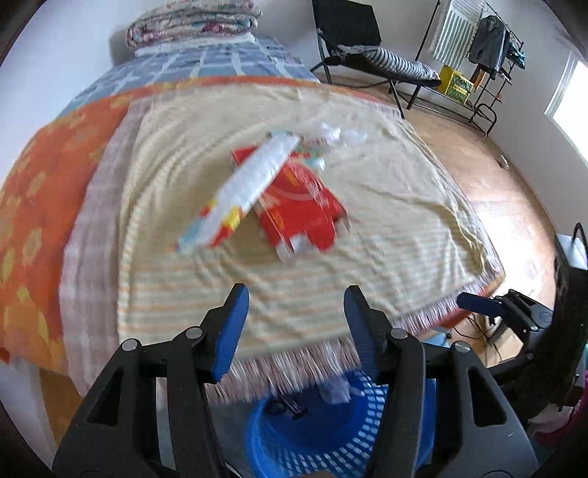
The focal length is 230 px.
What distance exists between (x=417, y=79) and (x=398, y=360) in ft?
4.203

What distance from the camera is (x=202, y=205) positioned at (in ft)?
0.743

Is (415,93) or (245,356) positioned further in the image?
(415,93)

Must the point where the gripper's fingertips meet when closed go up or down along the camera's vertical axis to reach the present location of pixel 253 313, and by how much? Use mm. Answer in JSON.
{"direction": "down", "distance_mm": 34}

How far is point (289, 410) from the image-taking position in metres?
0.350

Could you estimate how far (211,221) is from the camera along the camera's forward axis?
0.181 metres

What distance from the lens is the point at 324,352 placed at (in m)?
0.175

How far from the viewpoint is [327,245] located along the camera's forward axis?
0.684ft

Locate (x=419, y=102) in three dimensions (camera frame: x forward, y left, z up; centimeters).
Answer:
(164.3, -117.7, 122.5)

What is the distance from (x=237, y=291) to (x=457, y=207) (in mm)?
403

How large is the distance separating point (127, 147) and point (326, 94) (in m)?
0.420

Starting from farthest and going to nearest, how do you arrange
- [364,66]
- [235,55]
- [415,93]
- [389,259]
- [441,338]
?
[415,93], [364,66], [235,55], [441,338], [389,259]

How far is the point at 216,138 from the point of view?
0.947 ft

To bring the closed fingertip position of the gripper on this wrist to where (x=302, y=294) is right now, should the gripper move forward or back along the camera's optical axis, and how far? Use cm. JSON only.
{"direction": "forward", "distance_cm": 6.8}

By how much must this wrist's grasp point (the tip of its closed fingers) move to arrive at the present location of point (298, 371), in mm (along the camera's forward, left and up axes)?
(31, -3, -81)

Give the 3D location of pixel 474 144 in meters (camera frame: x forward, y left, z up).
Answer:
(1.532, -1.717, 0.836)

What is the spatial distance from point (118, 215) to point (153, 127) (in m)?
0.174

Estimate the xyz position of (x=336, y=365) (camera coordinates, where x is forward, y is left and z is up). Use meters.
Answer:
(0.170, -0.036, -0.115)

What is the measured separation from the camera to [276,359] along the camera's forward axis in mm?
164

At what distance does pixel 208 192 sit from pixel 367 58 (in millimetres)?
960

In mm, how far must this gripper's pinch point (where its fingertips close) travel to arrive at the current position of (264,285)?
71

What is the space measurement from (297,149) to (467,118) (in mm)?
3031

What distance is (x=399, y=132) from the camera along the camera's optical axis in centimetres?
43.3

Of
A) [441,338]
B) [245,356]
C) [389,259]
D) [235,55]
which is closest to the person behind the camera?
[245,356]

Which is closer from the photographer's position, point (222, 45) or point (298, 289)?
point (298, 289)

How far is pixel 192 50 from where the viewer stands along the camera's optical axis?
751mm
